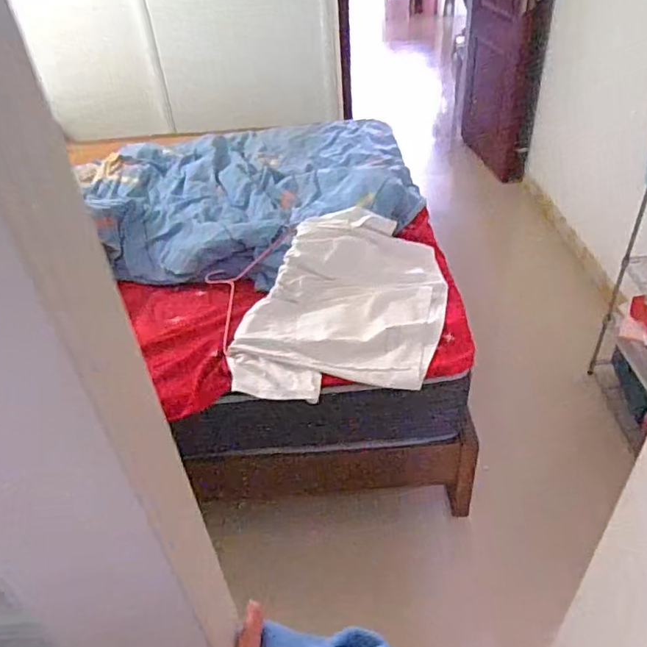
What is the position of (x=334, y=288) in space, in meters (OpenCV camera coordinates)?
(0.028, -0.088, 1.374)

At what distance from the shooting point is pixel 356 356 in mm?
1232

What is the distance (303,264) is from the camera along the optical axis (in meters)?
1.418

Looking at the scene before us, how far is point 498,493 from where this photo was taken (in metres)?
2.400

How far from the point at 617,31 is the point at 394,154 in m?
0.956

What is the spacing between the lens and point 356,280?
4.578 feet

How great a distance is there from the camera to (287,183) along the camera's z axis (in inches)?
73.29

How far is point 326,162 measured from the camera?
210.5 centimetres

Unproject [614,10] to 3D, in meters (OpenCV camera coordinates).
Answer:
(1.083, -1.166, 1.998)

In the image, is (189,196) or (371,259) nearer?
(371,259)

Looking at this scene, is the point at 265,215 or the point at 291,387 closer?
the point at 291,387

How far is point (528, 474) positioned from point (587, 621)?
1.676 meters

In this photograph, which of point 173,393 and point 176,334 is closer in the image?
point 173,393

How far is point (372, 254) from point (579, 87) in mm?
1593

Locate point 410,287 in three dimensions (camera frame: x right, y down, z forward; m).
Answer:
(0.220, -0.093, 1.383)

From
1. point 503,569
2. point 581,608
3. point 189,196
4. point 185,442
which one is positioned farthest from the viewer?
point 189,196

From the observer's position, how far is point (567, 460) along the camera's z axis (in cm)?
226.2

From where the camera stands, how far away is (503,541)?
57.42 inches

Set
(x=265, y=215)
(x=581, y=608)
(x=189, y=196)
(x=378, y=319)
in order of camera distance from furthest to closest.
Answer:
(x=189, y=196) > (x=265, y=215) > (x=378, y=319) > (x=581, y=608)

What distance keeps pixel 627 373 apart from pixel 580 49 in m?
1.479

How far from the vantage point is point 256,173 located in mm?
1921

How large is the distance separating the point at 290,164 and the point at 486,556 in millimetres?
1463

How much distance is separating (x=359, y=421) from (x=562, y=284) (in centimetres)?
173.3
